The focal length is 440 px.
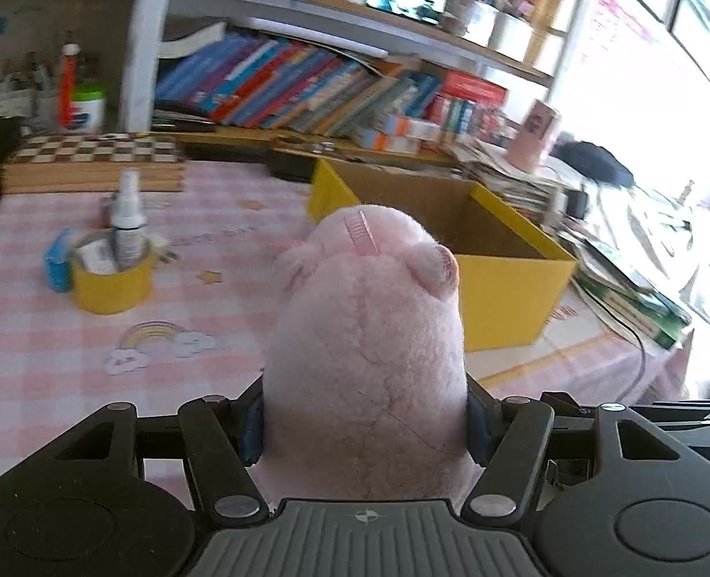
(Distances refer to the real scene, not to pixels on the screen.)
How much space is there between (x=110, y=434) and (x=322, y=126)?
878 millimetres

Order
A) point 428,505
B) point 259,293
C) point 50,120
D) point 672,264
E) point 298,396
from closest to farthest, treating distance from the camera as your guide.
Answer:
point 428,505 < point 298,396 < point 259,293 < point 50,120 < point 672,264

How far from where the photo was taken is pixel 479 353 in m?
0.455

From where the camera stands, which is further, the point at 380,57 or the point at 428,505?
the point at 380,57

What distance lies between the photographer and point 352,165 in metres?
0.509

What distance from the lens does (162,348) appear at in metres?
0.345

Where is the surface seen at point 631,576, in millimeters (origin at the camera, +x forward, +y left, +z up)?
(39, -36, -38)

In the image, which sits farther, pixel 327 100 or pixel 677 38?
pixel 677 38

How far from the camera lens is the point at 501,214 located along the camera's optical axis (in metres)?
0.539

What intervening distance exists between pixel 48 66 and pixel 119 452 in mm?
951

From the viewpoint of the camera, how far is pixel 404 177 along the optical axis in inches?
21.38

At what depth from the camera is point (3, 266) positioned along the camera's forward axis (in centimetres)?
35.4

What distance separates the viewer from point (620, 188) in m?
1.471

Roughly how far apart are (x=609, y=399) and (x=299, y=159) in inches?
25.37

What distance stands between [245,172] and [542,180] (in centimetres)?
62.2

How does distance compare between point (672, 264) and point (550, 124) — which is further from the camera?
point (672, 264)

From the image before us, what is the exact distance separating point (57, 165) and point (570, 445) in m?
0.642

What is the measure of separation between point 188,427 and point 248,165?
2.402 feet

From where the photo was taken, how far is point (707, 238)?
6.945ft

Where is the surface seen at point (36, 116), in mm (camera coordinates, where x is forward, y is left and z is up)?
(656, 647, 342)

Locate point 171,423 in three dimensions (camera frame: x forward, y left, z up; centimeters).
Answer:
(9.1, 4.2, -3.1)

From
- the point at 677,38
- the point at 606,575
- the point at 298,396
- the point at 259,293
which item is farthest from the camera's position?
the point at 677,38

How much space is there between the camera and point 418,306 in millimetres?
106
